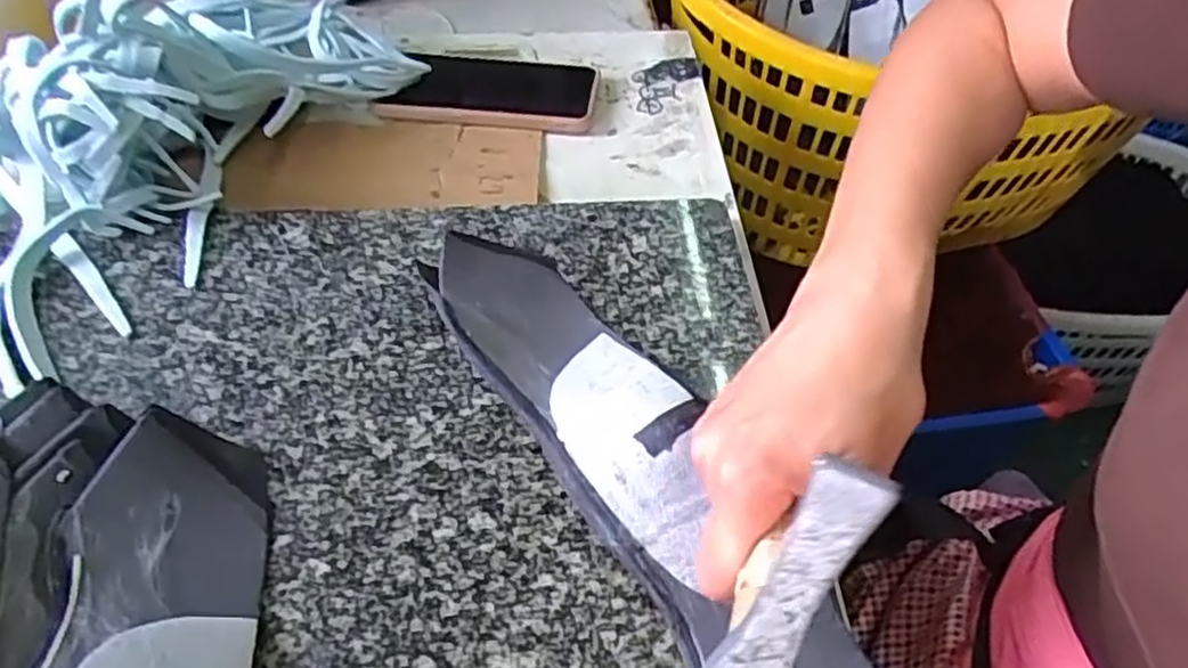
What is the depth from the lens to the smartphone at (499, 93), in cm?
59.8
